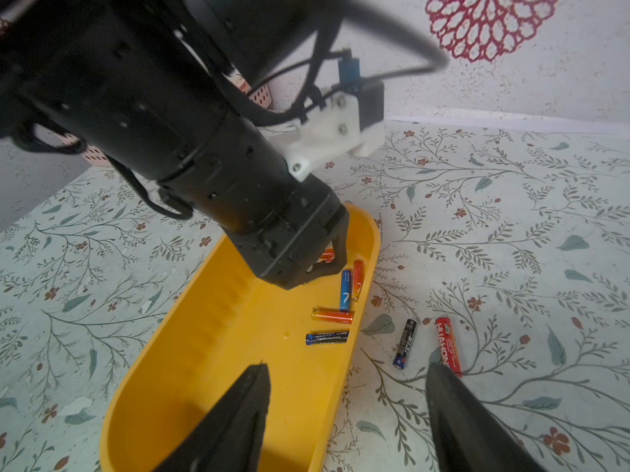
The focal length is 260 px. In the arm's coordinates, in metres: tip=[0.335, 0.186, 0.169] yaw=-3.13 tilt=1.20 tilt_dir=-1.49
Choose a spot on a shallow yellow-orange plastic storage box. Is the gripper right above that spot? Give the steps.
Shallow yellow-orange plastic storage box: at (217, 367)
Spot straight below the gripper: (380, 439)
Error right in the picture ≈ -0.155 m
Error up in the picture ≈ 0.054 m
Picture right, in the arm's axes = (cos(yaw), sin(yaw)) = (cos(-3.13), sin(-3.13)) = (-1.000, -0.012)
Picture up, in the arm's axes = (-sin(yaw), cos(yaw)) = (0.012, -1.000)
Move = error right × picture right + error up × picture up = -0.155 × (-1.000, -0.012) + 0.054 × (0.012, -1.000) = (0.156, -0.052) m
Goal = tip + move = (0.335, 0.186) + (0.156, -0.052) = (0.491, 0.134) m
Length of the move = √(0.156² + (-0.052)²) = 0.164 m
Lined up (within 0.02 m)? 0.164 ≥ 0.02, so no
